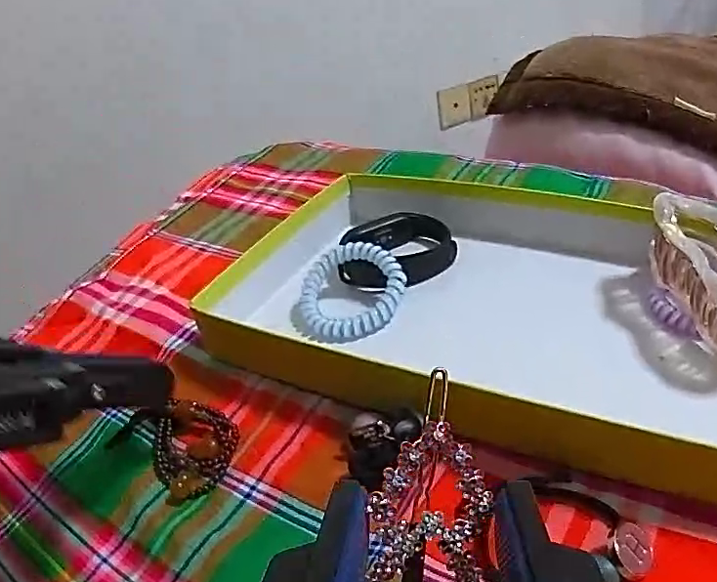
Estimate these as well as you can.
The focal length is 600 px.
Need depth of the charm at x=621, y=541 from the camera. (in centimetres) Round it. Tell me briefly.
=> It's roughly 17 cm from the lens.
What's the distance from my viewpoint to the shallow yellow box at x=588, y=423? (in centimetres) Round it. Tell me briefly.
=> Around 19 cm.
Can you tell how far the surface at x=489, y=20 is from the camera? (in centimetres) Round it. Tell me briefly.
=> About 123 cm from the camera.
